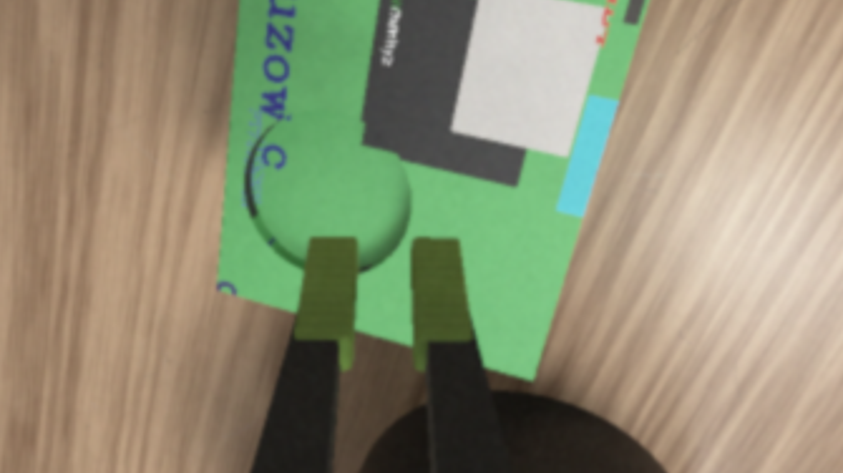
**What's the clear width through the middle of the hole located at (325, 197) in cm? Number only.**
4.8

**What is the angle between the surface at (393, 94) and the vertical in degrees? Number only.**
90

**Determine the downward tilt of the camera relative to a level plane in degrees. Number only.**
65

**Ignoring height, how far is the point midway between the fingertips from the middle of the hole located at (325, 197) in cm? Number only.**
3.1

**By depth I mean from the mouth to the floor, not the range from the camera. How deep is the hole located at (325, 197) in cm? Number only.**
0.5

